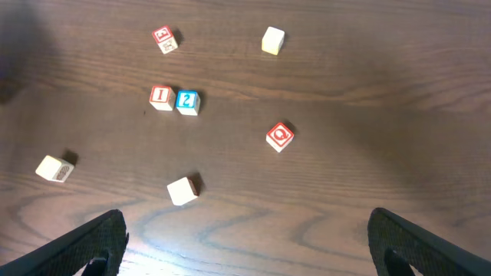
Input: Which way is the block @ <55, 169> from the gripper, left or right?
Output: In the photo, the block @ <55, 169> is found to the left of the gripper.
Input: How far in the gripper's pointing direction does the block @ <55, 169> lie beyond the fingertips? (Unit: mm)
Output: Measured along the approach axis, the fingertips are short of the block @ <55, 169> by 248mm.
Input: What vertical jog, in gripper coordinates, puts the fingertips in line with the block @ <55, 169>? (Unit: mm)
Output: In the gripper's frame, the vertical correction needed to align with the block @ <55, 169> is 130mm down.
